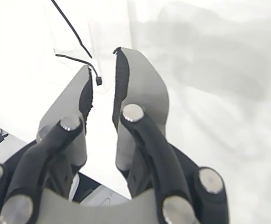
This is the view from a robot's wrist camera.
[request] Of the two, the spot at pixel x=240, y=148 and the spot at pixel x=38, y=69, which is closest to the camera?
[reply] The spot at pixel x=240, y=148 is closer.
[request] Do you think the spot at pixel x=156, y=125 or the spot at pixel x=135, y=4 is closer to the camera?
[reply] The spot at pixel x=156, y=125 sits closer.
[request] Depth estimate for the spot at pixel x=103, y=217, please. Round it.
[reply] Estimated at 7 cm.
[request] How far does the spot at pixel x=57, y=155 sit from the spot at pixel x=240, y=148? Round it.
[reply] About 14 cm, straight-line.
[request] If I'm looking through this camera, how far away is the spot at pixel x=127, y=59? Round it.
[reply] Its depth is about 11 cm.
